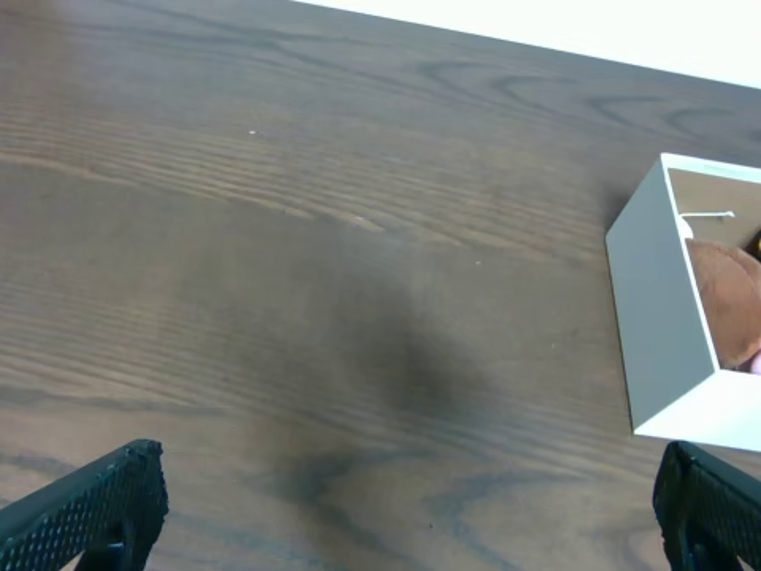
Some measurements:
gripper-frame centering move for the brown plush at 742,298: right by 23 centimeters, down by 9 centimeters
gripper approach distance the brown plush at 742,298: 24 centimeters
